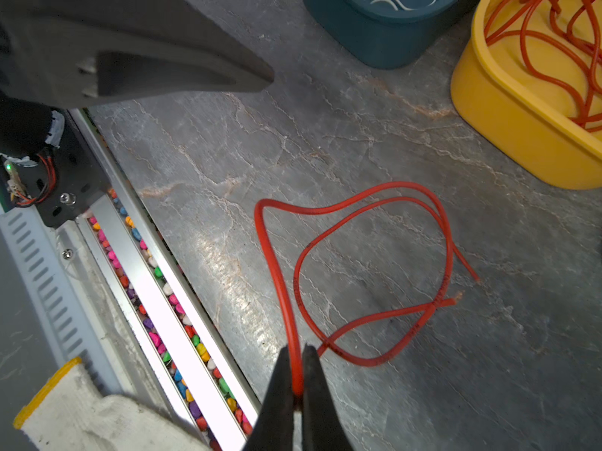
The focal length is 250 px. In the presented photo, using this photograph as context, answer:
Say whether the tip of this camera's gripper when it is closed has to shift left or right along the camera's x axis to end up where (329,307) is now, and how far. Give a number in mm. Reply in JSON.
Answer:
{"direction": "right", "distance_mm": 27}

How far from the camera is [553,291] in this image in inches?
7.87

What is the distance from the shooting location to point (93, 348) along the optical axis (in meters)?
0.229

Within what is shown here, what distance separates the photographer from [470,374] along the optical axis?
0.198 m

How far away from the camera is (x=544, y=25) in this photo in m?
0.227

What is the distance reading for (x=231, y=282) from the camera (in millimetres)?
226

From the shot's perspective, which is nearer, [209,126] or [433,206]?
[433,206]

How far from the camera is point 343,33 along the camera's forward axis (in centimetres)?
22.3

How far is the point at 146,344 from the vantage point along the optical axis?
22.8 centimetres

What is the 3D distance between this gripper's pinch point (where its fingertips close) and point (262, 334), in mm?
130

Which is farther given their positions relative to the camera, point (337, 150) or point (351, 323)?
point (337, 150)

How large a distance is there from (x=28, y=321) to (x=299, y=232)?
27.1cm

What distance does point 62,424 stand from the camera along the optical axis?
0.212 meters

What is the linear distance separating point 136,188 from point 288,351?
0.800 ft

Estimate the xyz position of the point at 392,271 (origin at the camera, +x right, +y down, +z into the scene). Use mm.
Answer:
(76, 36, 214)

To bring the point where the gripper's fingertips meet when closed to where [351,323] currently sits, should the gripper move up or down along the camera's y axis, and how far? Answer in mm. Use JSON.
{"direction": "down", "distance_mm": 26}

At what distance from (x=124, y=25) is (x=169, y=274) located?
214mm

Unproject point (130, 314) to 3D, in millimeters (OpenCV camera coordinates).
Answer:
(-158, 77, 233)

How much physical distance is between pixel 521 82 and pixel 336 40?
0.170 meters

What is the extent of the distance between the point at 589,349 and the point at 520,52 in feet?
0.723

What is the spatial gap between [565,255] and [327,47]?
267mm

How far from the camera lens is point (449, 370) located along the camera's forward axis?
0.654 ft

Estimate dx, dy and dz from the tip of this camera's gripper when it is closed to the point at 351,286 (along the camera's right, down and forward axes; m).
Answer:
(0.045, 0.001, 0.119)

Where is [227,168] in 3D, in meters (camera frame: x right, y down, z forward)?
(-0.072, -0.053, 0.242)
